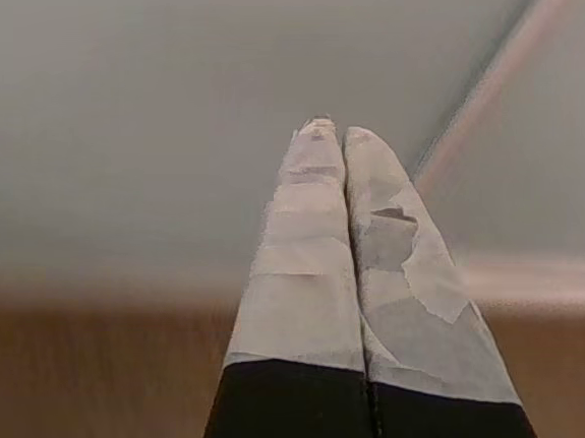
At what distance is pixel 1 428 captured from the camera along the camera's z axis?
2.393 ft

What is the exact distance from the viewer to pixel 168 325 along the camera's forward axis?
0.80 metres

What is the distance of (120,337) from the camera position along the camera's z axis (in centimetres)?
78.1

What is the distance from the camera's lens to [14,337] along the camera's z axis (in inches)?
30.16

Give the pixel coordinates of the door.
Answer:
[31, 15]

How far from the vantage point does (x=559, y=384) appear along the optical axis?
899mm
